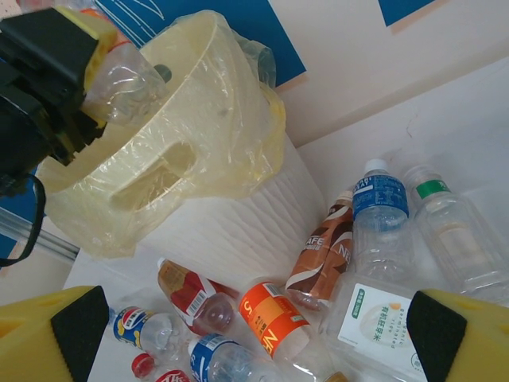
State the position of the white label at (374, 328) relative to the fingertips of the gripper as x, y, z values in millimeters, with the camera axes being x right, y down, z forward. (114, 97, 202)
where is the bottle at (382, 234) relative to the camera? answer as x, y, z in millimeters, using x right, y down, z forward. (145, 48, 347)
